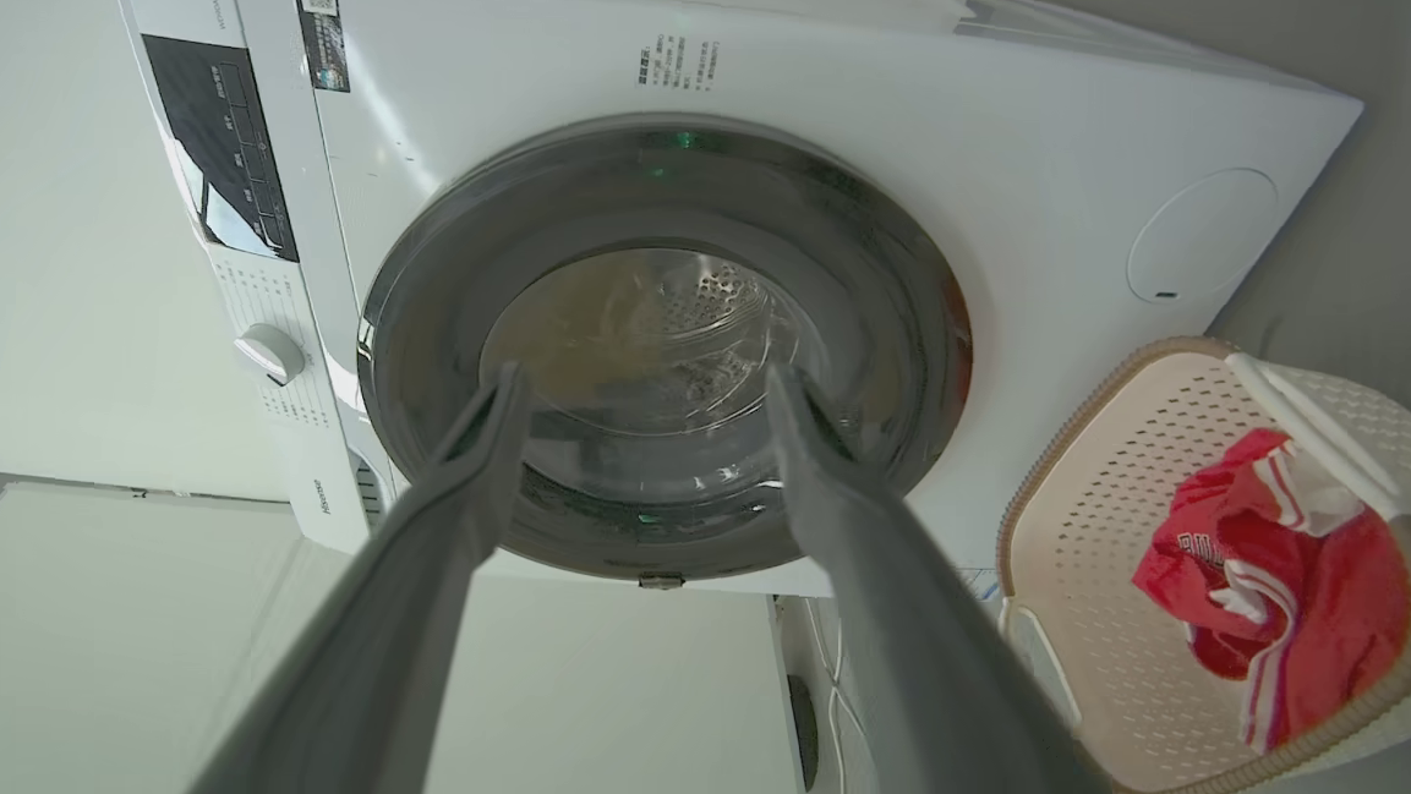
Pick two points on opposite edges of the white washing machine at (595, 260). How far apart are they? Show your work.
Physical size ≈ 83.1 cm
Endpoints: (191, 224), (1213, 316)
Apparent size = √((1213 - 191)² + (316 - 224)²) = 1026 px
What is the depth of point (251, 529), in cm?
135.2
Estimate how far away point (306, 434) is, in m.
0.587
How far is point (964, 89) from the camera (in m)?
0.377
